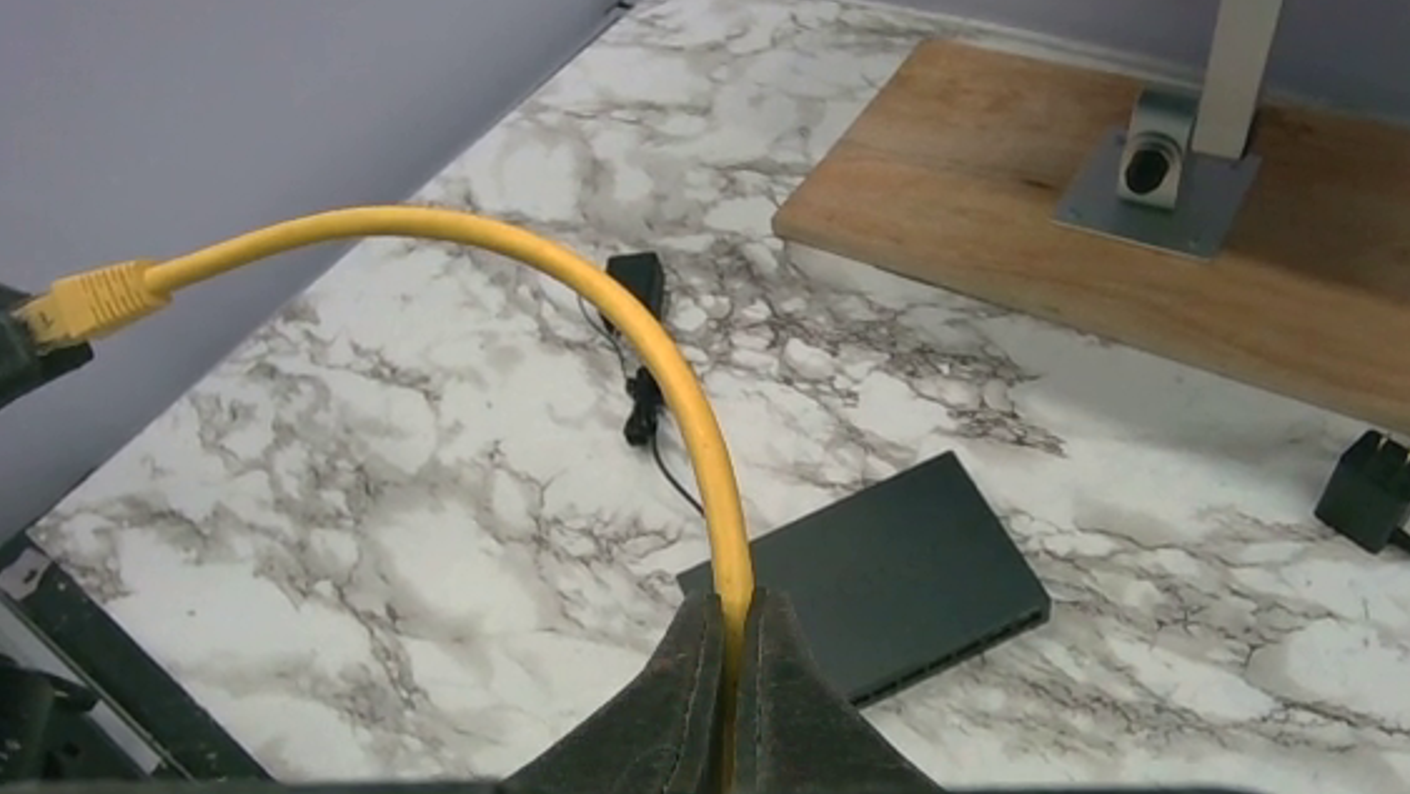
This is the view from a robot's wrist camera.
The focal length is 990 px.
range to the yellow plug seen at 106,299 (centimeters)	21.7
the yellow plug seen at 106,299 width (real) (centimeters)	1.4
